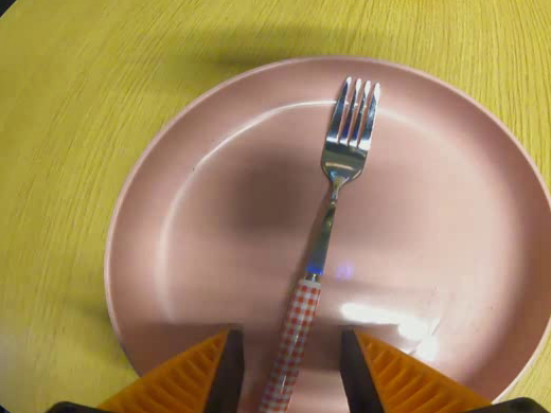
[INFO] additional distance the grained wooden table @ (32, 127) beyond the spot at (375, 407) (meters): 0.117
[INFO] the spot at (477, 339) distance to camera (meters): 0.129
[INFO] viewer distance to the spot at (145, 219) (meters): 0.154
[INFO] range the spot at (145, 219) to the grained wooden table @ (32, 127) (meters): 0.147
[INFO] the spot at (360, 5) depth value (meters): 0.195
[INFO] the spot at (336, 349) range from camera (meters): 0.140
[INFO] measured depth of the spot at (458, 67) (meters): 0.174
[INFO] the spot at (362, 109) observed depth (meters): 0.158
